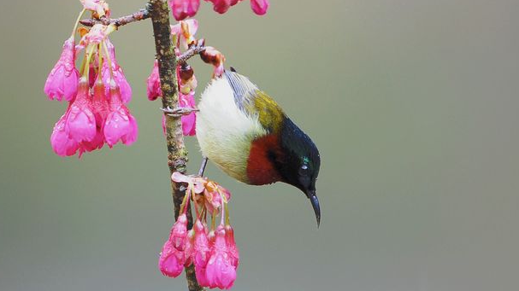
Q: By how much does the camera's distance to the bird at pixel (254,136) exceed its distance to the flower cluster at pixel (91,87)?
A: 112 mm.
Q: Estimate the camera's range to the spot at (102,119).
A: 517 mm.
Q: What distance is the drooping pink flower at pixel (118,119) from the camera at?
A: 514 mm.
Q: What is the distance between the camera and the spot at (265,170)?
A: 636 mm.
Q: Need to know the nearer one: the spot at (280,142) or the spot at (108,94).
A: The spot at (108,94).
